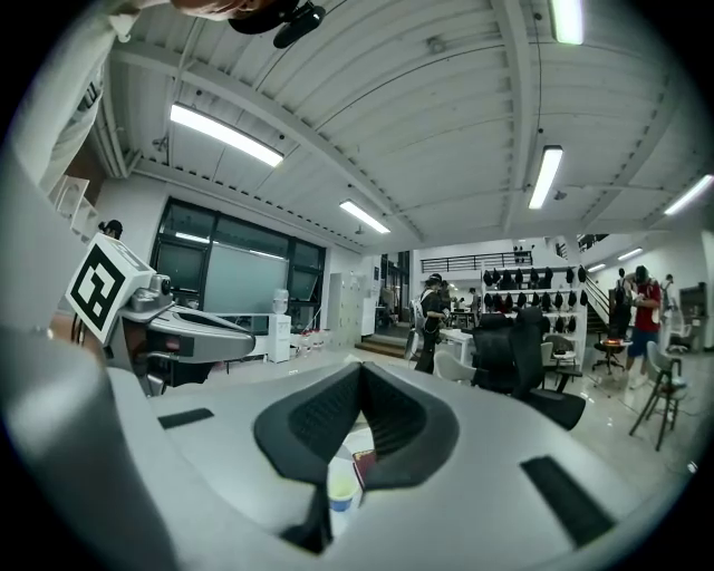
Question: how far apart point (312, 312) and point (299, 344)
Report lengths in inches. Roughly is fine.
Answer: 50 inches

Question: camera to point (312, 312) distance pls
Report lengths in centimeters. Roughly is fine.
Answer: 430 centimeters

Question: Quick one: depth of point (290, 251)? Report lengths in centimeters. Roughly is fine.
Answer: 367 centimeters

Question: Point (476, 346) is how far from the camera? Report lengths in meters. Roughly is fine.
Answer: 1.69 meters

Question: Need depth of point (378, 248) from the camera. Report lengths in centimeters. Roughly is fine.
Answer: 476 centimeters

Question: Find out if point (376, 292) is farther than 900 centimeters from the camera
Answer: no

